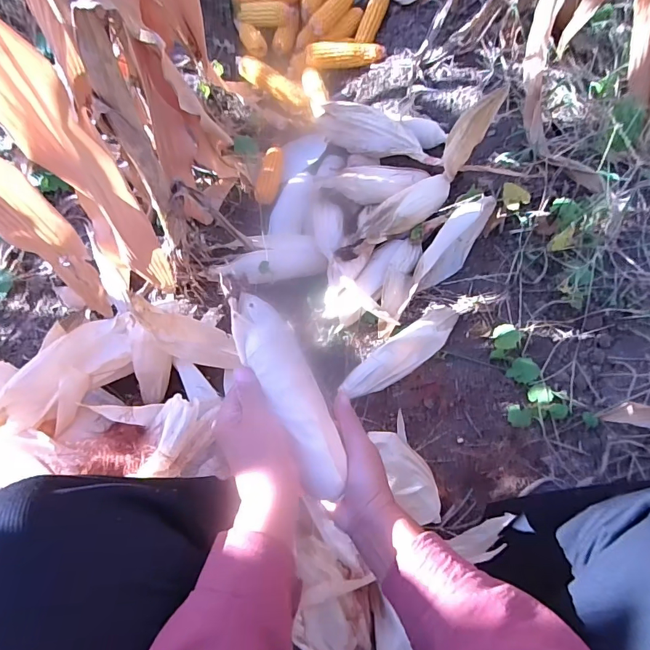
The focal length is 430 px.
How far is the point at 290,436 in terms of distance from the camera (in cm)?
37.8

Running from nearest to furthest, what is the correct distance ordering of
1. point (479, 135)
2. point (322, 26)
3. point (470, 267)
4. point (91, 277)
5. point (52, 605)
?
1. point (52, 605)
2. point (91, 277)
3. point (479, 135)
4. point (470, 267)
5. point (322, 26)

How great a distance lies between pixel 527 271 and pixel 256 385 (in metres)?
0.559

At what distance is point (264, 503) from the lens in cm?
34.2

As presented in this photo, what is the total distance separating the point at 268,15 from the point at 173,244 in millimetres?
750

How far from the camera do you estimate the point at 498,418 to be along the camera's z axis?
0.693 metres

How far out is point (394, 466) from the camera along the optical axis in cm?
62.1

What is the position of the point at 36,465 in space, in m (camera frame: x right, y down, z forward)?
(-0.362, 0.176, 0.535)

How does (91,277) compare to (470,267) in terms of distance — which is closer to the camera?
(91,277)

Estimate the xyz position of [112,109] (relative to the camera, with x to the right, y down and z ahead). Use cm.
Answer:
(-23.1, -23.3, 46.2)

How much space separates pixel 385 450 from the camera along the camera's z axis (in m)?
0.624

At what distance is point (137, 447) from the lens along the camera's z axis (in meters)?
0.573

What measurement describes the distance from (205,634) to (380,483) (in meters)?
0.182

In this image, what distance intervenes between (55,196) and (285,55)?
63.3 centimetres

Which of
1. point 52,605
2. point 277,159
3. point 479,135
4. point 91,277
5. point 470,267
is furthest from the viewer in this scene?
point 277,159

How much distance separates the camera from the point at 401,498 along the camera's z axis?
612mm

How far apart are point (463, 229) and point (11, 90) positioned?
651mm

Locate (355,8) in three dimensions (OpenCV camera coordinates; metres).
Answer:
(0.076, -0.785, 1.057)

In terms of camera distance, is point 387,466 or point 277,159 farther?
point 277,159

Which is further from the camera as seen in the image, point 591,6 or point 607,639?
point 591,6

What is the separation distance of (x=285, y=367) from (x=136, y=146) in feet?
1.125

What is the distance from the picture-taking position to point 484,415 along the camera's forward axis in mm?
699

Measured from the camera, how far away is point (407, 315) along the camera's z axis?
31.72 inches
